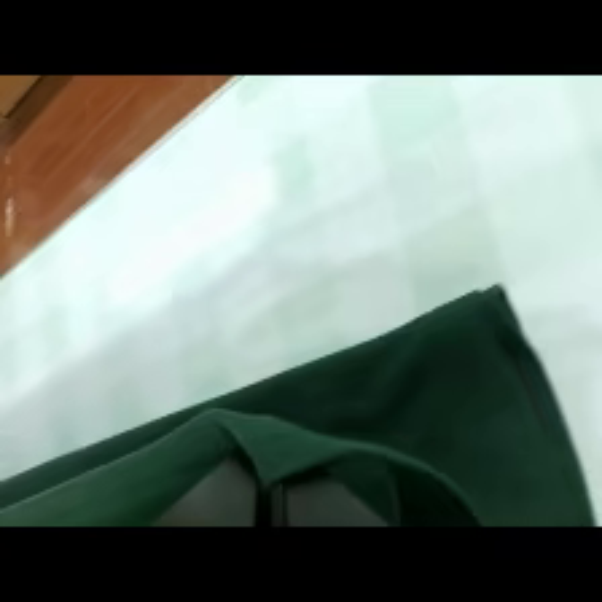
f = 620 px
Operator: The point at (525,369) is how far from the camera?
Robot: Around 245 millimeters
Operator: Say which is more distant from the camera: the point at (44,286) or the point at (399,412).
Robot: The point at (44,286)
Operator: Checking: how far is the point at (157,275) from the point at (146,310)?
Robot: Around 25 millimeters
